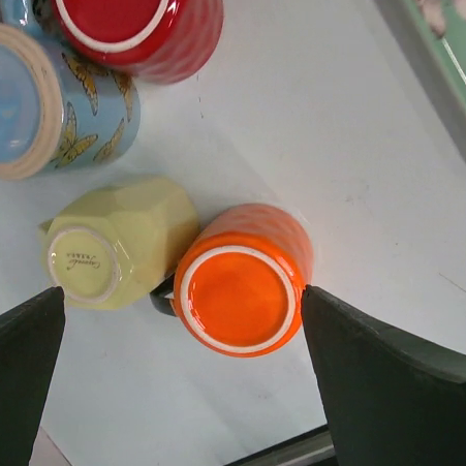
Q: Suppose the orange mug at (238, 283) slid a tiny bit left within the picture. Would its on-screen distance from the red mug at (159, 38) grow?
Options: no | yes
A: no
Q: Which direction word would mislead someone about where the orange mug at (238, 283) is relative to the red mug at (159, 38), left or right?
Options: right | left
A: left
